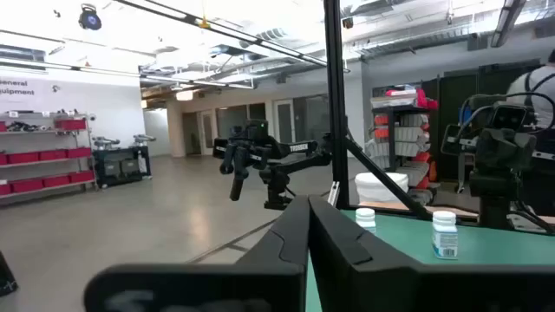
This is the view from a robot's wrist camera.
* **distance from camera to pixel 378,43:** 4.8 m
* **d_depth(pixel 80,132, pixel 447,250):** 4.5 m
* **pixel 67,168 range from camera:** 5.0 m
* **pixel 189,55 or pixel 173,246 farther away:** pixel 189,55
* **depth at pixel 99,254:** 2.7 m
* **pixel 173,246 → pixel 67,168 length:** 3.6 m
